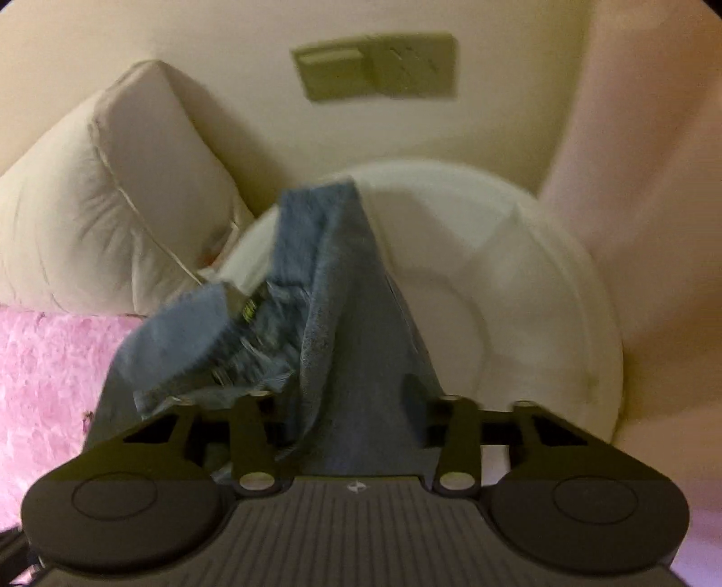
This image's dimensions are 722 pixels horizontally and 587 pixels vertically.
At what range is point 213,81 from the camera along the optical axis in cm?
33.4

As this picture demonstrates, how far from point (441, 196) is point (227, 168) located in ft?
1.12

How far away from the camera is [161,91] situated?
0.31m

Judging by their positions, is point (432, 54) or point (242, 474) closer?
point (242, 474)

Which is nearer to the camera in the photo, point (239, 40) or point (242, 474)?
point (242, 474)

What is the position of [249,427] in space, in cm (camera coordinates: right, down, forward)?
(-2.7, 3.0, 7.6)

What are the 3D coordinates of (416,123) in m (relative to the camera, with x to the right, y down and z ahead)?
(0.074, -0.241, 0.391)

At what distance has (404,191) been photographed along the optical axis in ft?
1.32

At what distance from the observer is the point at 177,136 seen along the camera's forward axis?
35.9 cm

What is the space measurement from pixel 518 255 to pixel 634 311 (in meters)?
0.14

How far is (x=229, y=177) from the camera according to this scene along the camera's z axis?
488mm

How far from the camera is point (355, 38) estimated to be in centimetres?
28.3

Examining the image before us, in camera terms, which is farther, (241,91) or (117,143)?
(241,91)

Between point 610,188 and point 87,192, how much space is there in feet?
1.85

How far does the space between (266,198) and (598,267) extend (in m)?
0.52

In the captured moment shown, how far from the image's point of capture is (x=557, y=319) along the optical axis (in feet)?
1.01

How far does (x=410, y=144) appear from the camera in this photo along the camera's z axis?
424 millimetres

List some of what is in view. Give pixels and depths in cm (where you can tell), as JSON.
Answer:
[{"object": "jeans", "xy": [352, 316]}, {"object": "round white stool", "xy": [518, 312], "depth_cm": 31.9}]
